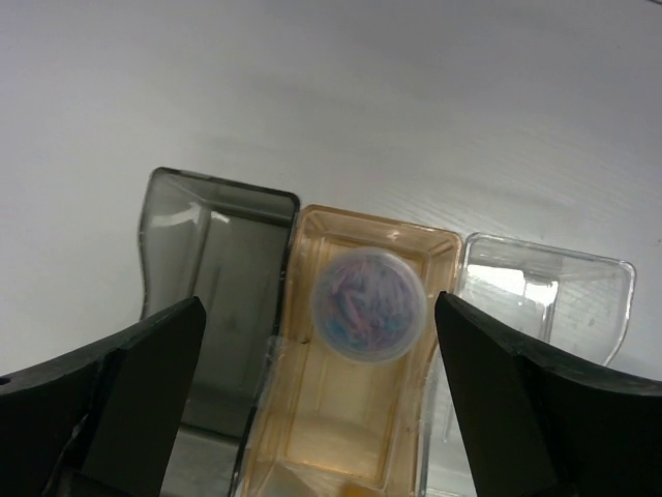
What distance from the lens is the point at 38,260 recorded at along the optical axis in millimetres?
277

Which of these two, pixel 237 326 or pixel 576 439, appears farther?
pixel 237 326

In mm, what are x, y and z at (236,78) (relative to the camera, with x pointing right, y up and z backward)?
(-66, 118, -277)

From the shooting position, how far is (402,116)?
0.875 feet

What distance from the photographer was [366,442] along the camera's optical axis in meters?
0.249

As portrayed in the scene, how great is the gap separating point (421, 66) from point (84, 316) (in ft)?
0.916

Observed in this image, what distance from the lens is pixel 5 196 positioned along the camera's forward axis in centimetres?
28.2

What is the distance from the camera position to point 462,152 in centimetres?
26.2

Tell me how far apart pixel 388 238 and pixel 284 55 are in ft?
0.525

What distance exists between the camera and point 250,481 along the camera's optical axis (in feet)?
0.649

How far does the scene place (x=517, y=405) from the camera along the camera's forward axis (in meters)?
0.083

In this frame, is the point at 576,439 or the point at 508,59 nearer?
the point at 576,439

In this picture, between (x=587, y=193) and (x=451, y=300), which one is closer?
(x=451, y=300)

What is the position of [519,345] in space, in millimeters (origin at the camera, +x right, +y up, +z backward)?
(43, -22, -94)

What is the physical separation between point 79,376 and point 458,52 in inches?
10.97

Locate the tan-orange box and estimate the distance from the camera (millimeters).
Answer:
[372, 220], 200 millimeters

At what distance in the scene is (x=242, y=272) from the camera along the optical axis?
264mm

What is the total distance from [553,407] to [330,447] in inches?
8.19
